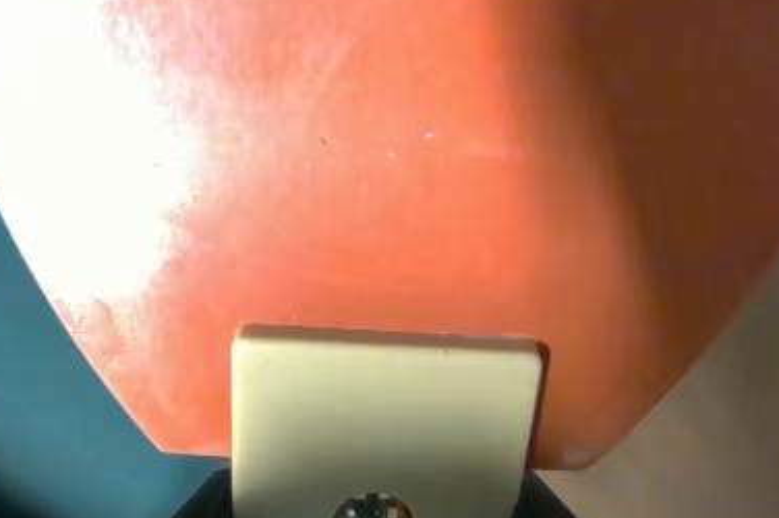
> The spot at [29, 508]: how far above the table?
0 mm
